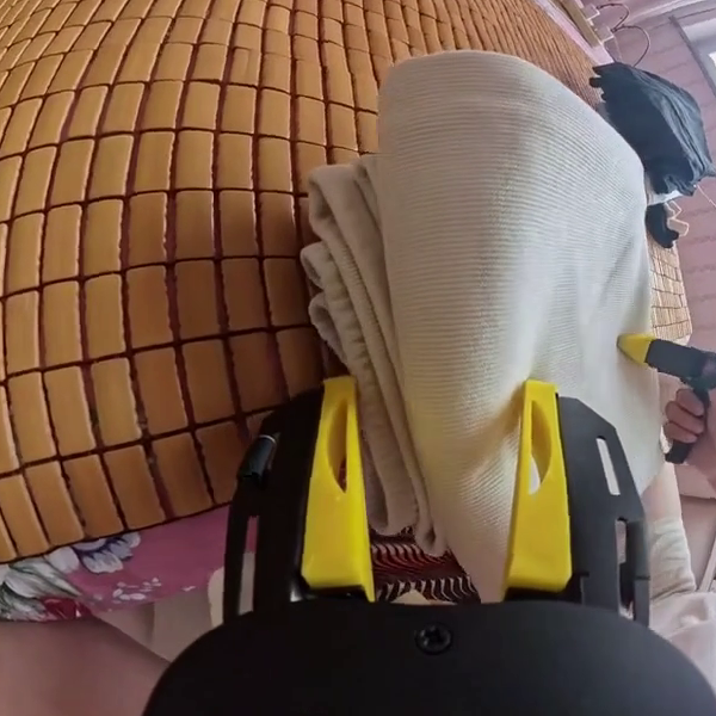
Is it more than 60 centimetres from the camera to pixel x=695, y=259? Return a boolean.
true
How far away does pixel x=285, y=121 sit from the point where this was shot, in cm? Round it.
approx. 20 centimetres
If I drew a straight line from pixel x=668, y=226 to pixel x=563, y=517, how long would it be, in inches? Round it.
approx. 34 inches
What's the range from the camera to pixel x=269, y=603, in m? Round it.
approx. 0.06 metres
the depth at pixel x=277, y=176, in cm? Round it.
approx. 19 centimetres
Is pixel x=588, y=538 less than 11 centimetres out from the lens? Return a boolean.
true
